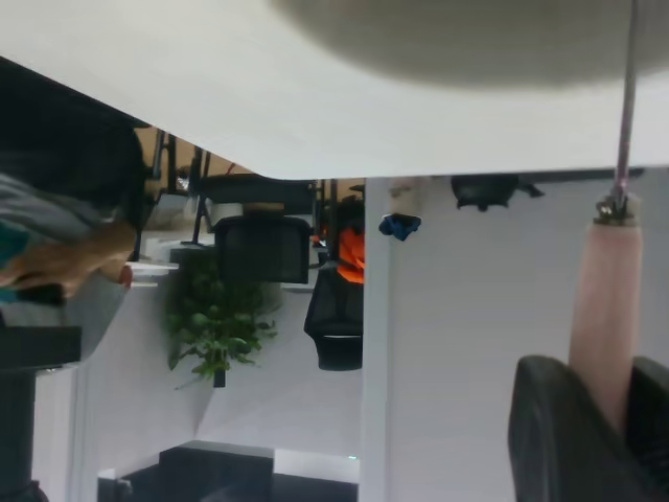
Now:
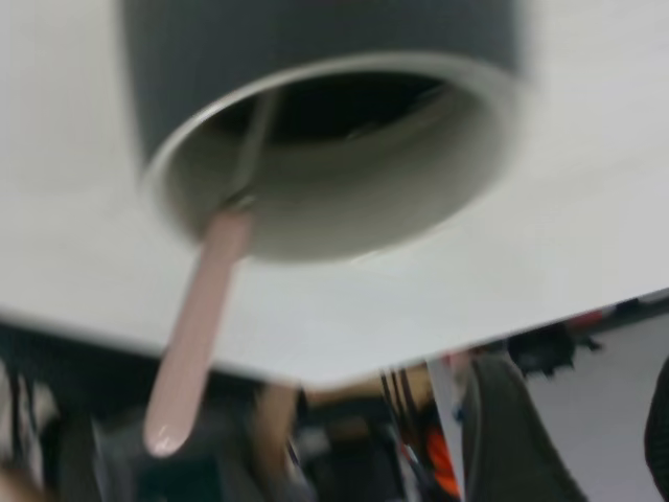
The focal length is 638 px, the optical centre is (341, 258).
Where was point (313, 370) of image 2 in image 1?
[269, 163]
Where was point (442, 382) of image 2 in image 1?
[377, 194]
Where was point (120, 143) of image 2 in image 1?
out of view
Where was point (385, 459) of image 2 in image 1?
[296, 245]
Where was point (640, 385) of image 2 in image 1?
[561, 239]
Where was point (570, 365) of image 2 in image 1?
[504, 204]
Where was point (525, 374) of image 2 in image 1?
[459, 206]
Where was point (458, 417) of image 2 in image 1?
[383, 229]
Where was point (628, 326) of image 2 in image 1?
[572, 182]
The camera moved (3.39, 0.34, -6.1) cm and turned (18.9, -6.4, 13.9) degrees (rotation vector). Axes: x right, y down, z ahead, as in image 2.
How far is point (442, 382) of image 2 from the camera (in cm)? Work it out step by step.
In image 1: (377, 194)
Lens distortion: small
Without the rotation = (377, 194) rotated by (-18.9, 6.4, -13.9) degrees = (460, 390)
Shift in x = 460 - 442 = 18 px
Pixels from centre = 460 - 341 = 119 px
Depth = (focal length · move right - pixels from centre · move ahead) / shift = (638 · 3.39 - 119 · (-6.1)) / 18 = (2162.82 - (-725.9)) / 18 = 2888.72 / 18 = 160.5 cm
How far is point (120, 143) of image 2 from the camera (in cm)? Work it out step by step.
In image 1: out of view, so can't triangulate
Depth by eye ≈ 27.3 cm
